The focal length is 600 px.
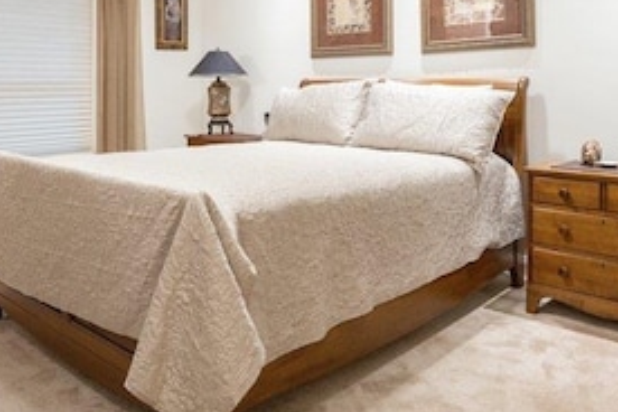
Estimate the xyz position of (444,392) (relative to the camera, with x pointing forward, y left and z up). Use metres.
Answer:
(2.28, -0.48, -0.64)

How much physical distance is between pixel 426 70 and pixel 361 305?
81.3 inches

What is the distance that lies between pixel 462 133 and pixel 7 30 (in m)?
3.25

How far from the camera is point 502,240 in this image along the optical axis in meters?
3.13

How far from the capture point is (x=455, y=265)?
277 cm

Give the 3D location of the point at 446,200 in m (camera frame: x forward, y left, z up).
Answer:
(2.67, -0.61, 0.04)

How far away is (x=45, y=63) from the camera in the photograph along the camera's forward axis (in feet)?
14.2

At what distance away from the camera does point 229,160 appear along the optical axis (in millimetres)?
2741

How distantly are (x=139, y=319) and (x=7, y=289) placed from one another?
115cm

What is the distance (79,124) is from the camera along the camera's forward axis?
4619 mm

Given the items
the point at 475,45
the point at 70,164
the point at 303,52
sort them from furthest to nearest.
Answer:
the point at 303,52 > the point at 475,45 > the point at 70,164

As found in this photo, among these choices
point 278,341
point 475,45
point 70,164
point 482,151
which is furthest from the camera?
point 475,45

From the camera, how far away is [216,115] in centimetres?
480

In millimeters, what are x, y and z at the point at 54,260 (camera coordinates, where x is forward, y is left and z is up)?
(2246, 932, -184)

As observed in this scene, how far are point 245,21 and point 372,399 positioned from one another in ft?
11.6

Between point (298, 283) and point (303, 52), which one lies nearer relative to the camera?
point (298, 283)

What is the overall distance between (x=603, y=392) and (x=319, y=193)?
4.10 feet

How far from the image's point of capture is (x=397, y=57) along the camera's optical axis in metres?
3.92

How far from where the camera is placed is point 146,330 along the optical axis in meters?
1.77

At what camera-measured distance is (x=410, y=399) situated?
7.31 ft

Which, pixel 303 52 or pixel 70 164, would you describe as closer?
pixel 70 164

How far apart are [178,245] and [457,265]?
4.96ft

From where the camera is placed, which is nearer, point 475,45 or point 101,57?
point 475,45
